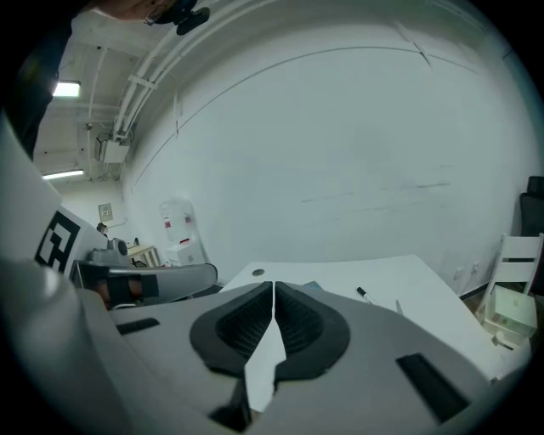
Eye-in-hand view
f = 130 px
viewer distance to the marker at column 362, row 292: 34.2 centimetres
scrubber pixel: can't see any scrubber
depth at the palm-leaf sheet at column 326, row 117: palm-leaf sheet not visible
